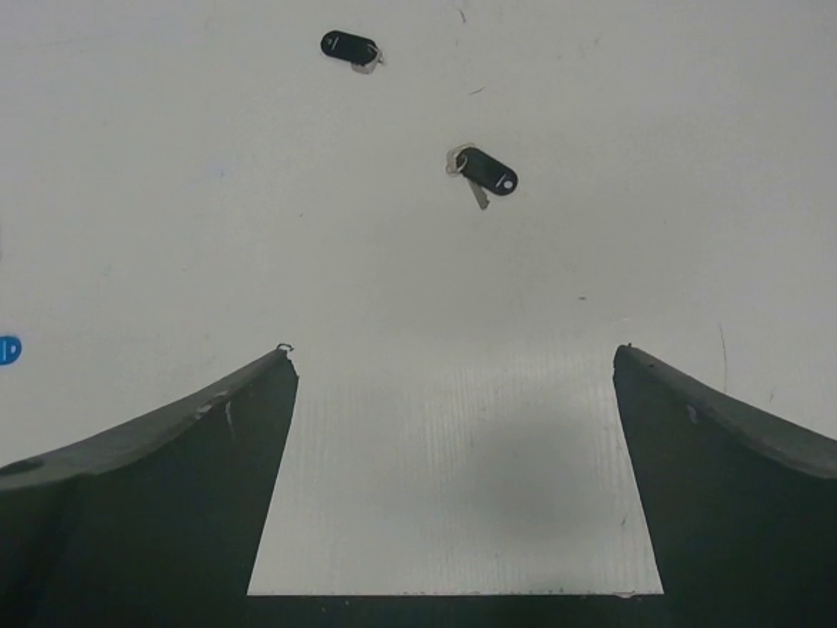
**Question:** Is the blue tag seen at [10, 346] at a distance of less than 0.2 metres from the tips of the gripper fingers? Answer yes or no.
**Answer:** No

